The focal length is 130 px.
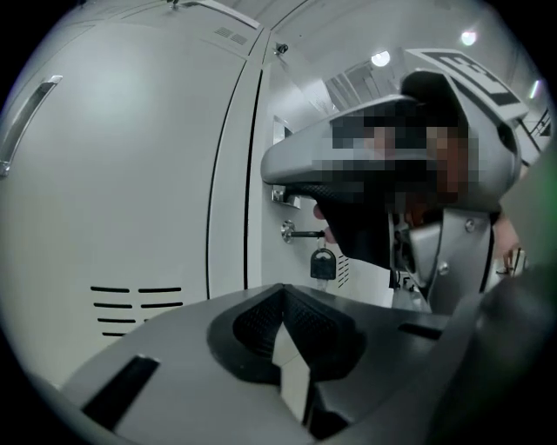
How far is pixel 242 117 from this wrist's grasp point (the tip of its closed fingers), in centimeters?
18.4

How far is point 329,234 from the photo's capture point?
0.112m

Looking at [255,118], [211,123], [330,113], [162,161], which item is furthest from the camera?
[330,113]

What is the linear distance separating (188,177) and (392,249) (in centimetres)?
15.5

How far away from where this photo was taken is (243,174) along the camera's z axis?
0.390 ft

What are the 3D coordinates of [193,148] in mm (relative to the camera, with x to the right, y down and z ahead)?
(-70, -60, 88)

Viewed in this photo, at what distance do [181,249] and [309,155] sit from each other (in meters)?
0.119

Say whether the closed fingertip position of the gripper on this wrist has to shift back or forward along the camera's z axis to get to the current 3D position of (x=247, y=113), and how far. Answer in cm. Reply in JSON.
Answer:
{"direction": "forward", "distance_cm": 2.4}

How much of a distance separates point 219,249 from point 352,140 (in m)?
0.120

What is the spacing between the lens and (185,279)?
0.308 ft

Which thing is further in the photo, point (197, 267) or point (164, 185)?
point (197, 267)

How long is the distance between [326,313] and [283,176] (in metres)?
0.085

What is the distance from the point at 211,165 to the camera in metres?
0.097

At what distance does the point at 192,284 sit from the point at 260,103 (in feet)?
0.724

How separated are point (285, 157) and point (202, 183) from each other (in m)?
0.067

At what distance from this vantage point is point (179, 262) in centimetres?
9.3

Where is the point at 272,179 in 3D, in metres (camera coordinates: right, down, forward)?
(-0.004, -0.028, 0.086)

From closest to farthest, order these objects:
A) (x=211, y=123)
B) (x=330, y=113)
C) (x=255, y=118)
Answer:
(x=211, y=123), (x=255, y=118), (x=330, y=113)

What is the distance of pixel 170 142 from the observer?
74 millimetres

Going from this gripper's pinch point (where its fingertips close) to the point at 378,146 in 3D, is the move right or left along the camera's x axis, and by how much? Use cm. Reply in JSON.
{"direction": "right", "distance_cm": 3.3}

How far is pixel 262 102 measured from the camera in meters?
0.138

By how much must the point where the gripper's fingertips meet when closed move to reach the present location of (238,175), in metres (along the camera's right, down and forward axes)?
(-0.045, -0.096, 0.005)

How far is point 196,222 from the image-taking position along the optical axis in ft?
0.338

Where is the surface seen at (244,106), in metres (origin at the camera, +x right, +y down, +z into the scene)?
(-0.044, -0.147, 0.133)

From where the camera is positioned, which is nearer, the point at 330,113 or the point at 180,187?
the point at 180,187

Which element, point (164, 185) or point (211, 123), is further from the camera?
point (211, 123)

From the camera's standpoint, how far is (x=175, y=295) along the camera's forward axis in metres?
0.086
